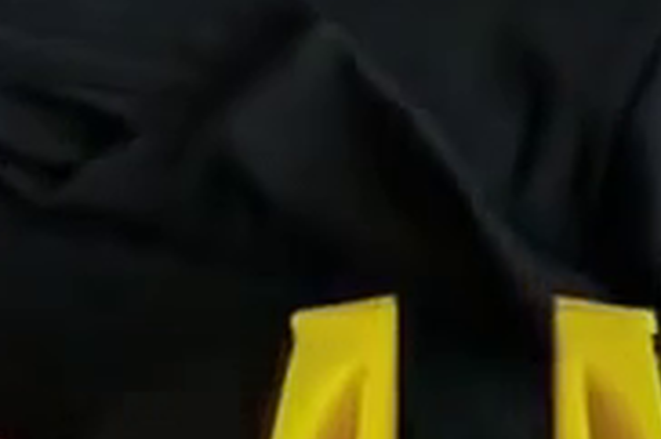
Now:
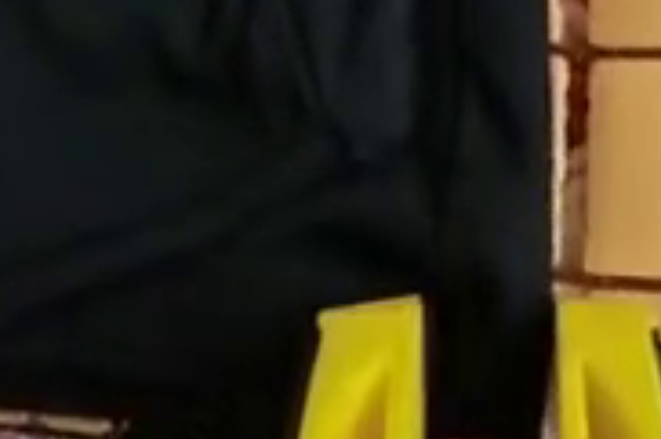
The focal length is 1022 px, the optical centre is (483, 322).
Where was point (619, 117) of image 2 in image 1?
out of view
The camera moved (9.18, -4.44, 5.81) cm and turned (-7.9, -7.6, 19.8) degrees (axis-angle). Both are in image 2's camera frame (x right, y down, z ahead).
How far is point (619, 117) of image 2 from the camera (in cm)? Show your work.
Match in image 1: out of view, so can't triangulate
Depth by eye ≈ 19.8 cm
